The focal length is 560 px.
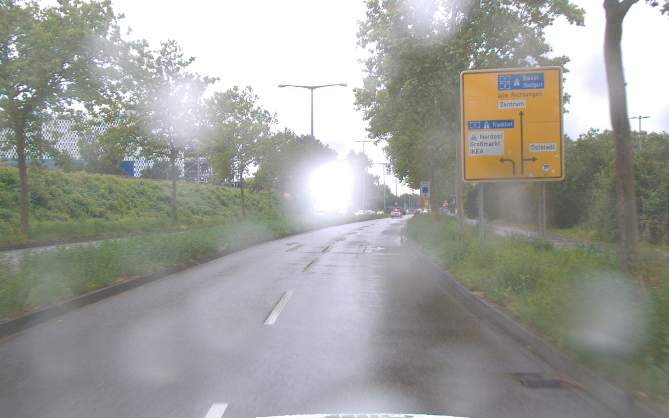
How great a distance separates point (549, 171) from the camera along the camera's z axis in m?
15.5

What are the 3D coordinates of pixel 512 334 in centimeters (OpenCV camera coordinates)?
(210, 150, 685)

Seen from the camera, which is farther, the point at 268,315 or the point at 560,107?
the point at 560,107

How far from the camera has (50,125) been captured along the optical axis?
2652 centimetres

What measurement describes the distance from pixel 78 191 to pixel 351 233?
47041mm

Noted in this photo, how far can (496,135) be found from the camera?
53.6ft

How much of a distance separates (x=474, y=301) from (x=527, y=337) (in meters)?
2.58

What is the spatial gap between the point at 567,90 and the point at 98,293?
41.7ft

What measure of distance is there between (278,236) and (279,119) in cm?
2991

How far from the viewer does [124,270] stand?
10.4 meters

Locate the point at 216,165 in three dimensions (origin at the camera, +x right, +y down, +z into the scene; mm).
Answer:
(-11315, -3533, 51772)

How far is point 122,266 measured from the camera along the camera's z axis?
33.7 feet

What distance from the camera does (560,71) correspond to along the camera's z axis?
16076 millimetres

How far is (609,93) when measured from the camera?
610 inches

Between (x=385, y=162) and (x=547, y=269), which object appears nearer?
(x=547, y=269)

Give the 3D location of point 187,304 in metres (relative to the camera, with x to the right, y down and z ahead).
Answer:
(-2.32, 1.43, 8.55)

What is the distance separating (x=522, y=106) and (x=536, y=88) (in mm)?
609

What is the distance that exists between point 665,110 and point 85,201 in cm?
5110

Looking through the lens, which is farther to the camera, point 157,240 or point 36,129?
point 36,129

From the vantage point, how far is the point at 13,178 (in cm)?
4757

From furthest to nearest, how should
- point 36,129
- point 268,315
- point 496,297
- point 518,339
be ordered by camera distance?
point 36,129 > point 496,297 > point 268,315 > point 518,339

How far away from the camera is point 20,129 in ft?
77.3

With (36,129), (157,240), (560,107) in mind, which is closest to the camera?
(157,240)
